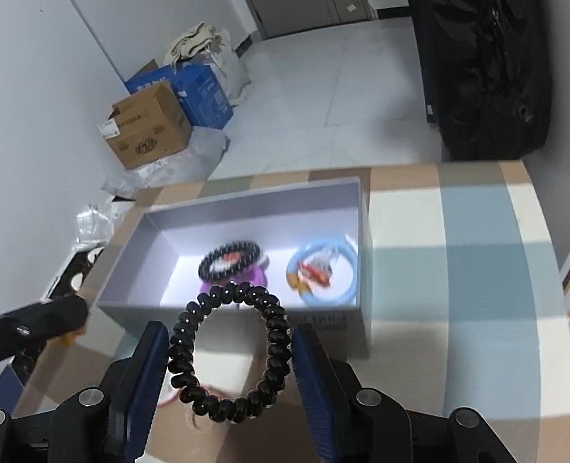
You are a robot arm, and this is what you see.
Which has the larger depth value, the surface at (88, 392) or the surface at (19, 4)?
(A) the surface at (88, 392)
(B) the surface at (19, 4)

(B)

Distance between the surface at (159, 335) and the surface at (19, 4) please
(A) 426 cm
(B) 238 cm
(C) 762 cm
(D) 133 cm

(D)

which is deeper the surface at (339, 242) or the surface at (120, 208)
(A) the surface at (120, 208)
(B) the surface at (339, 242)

(A)

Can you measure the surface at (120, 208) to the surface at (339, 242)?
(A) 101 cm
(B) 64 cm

(A)

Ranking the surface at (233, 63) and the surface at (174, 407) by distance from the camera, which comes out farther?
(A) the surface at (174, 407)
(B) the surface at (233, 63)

(B)

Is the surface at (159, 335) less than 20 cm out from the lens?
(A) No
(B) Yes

(B)

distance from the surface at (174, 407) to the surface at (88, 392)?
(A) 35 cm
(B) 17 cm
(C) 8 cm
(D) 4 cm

(B)

